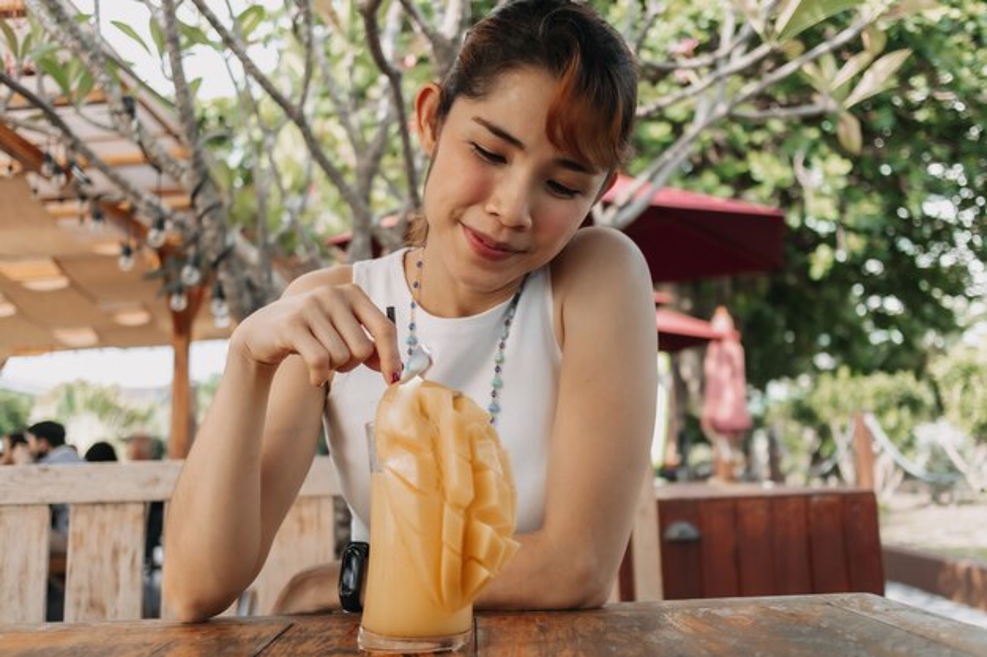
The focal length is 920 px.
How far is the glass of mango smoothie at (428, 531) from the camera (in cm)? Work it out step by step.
Endpoints: (436, 382), (416, 653)
True size ~ 26.3 cm
Size in the image = sqrt((436 - 416)**2 + (653 - 382)**2) = 272 px
Depth = focal length * true size / size in the image = 920 * 26.3 / 272 = 89.0 cm
